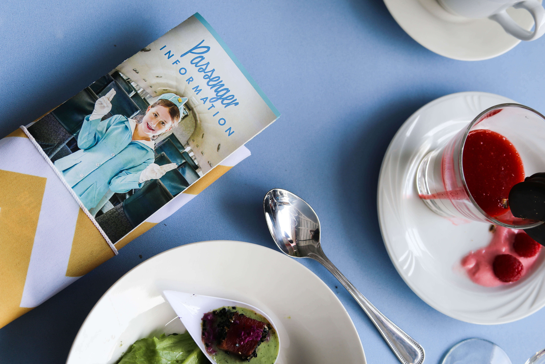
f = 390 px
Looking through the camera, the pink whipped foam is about 29.9 cm away.
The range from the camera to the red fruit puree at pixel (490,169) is 26.2 cm.
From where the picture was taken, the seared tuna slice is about 26.4 cm away.
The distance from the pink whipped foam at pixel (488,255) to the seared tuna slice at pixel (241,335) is 19.6 cm.
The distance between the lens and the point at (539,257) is 29.7 cm.
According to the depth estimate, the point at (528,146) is 27.7 cm from the camera.
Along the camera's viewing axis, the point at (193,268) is 25.7 cm out.
